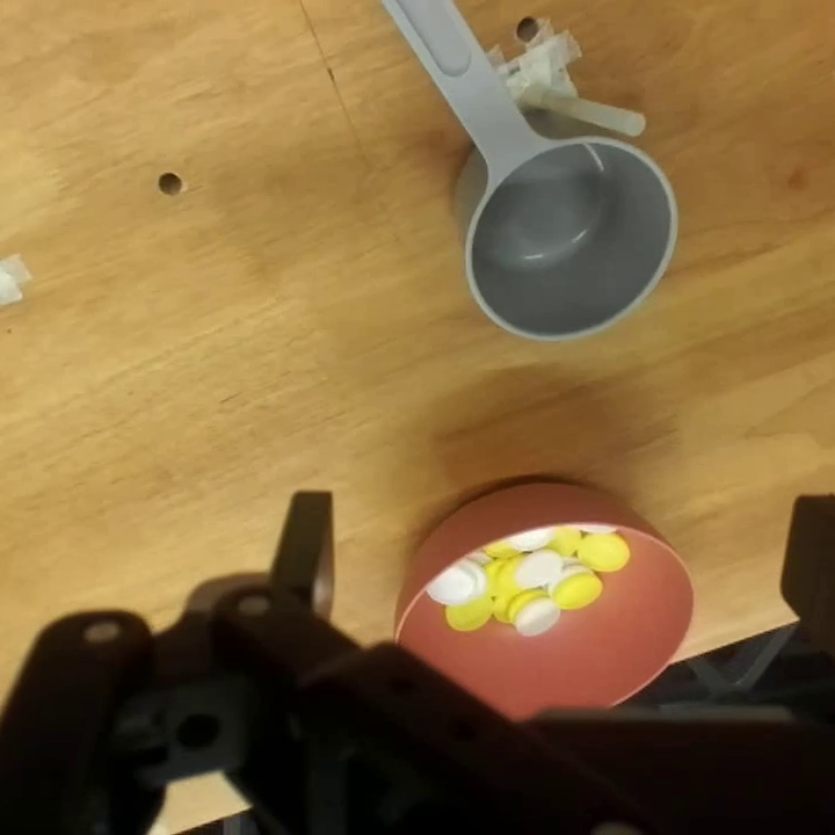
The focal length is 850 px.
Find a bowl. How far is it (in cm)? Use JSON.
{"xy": [581, 665], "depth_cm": 53.2}
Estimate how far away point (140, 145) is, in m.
0.349
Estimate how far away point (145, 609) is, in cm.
50.8
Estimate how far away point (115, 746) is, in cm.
9.4
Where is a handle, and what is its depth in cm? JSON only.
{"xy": [493, 106], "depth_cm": 30.0}
